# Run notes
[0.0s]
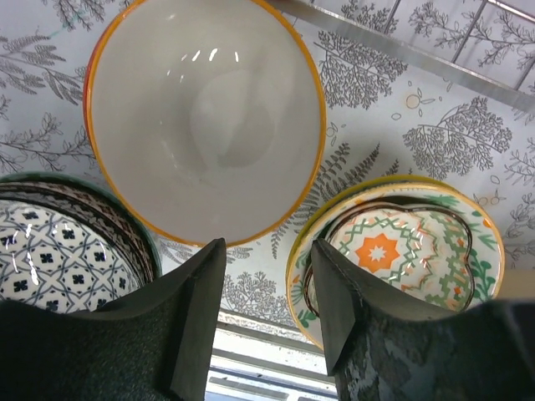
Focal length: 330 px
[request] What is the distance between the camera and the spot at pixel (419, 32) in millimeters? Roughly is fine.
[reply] 199 millimeters
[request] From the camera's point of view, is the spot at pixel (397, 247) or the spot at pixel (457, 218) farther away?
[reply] The spot at pixel (397, 247)
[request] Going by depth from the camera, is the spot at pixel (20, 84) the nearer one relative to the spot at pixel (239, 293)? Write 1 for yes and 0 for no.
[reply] 1
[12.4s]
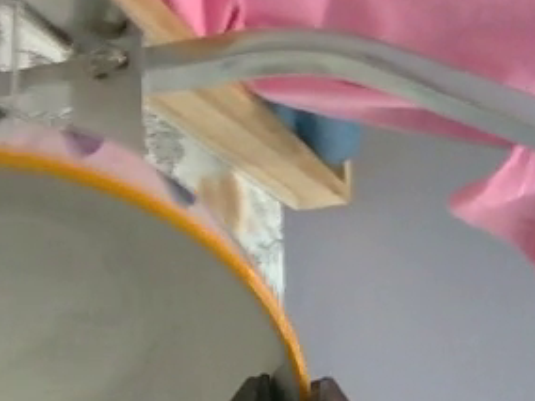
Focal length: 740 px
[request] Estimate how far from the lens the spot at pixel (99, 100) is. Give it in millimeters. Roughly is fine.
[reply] 260 millimeters
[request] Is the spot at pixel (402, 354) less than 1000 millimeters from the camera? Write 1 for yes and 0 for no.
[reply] 1
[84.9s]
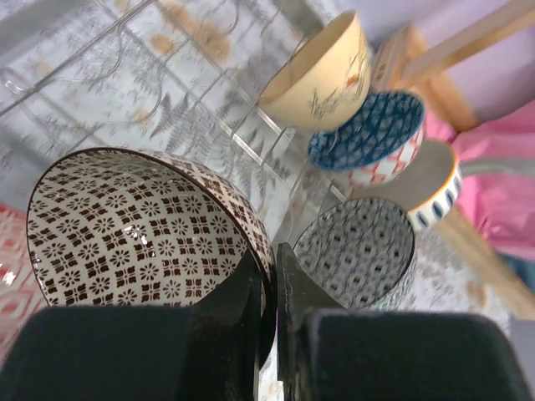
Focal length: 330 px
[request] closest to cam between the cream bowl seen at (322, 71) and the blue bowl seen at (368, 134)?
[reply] The cream bowl
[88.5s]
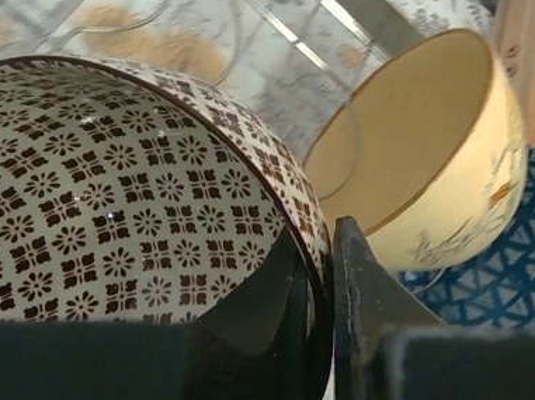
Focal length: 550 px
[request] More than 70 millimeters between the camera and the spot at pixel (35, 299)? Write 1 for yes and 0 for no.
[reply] 1
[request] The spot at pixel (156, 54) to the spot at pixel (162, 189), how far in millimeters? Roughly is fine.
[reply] 125 millimeters
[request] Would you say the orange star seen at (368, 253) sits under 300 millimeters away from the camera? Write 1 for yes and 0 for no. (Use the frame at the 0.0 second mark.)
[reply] 1
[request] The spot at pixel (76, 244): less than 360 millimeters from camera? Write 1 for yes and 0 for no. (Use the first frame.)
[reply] 1
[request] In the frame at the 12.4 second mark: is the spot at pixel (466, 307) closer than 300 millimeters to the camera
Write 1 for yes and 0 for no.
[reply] 0
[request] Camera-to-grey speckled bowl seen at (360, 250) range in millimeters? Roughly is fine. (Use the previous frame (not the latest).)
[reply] 262 millimeters
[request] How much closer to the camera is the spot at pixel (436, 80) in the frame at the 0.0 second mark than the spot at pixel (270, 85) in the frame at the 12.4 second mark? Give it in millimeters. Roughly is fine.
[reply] 215 millimeters
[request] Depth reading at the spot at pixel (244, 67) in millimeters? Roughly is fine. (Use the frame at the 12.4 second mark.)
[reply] 254 millimeters
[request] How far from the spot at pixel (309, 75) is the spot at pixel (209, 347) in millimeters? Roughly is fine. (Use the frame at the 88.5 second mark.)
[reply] 304 millimeters
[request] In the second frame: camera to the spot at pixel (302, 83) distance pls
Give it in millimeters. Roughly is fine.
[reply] 416 millimeters
